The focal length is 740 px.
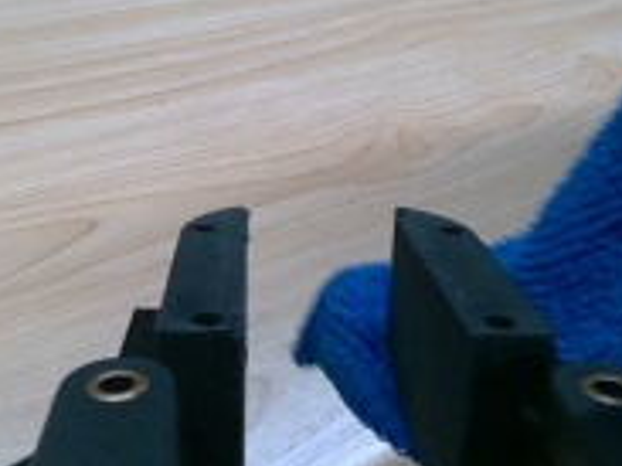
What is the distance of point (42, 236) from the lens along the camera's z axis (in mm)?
188

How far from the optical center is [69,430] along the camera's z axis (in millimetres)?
62

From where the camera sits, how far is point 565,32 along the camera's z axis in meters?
0.32

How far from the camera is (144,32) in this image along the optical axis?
0.869 ft

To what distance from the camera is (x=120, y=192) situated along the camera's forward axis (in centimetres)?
20.5

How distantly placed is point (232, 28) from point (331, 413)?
0.537 feet

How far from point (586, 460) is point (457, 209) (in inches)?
6.41

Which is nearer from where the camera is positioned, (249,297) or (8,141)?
(249,297)

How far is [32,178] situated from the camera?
0.20 meters

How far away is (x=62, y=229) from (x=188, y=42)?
0.10 meters

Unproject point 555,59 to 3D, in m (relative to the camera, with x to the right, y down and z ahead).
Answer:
(0.095, -0.068, 0.298)

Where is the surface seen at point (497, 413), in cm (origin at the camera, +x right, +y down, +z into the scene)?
(1.9, 1.9, 7.9)

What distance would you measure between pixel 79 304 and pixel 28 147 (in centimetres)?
6.1

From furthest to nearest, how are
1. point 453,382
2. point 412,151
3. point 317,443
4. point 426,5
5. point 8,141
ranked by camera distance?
point 426,5 > point 412,151 > point 8,141 > point 317,443 > point 453,382

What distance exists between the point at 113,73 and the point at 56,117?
0.03 m

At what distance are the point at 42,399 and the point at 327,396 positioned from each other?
0.06 metres

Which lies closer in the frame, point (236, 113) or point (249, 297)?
point (249, 297)

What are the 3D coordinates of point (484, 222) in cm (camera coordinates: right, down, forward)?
(5.0, -0.3, 22.2)

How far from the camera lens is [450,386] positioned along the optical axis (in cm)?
8.4

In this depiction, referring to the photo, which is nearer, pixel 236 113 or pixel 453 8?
pixel 236 113

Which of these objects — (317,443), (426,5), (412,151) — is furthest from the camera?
(426,5)

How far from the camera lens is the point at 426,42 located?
0.29 meters

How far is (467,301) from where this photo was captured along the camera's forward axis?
0.08 meters
